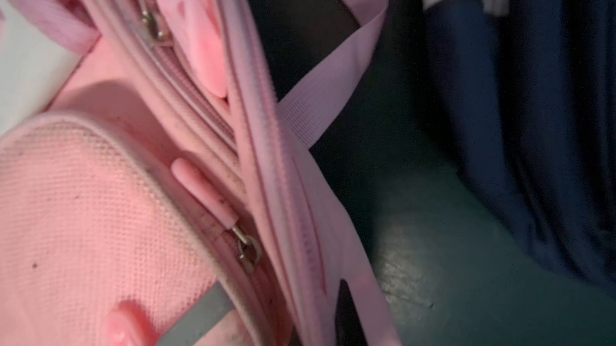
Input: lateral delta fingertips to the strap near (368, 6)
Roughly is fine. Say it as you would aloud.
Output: three centimetres to the right
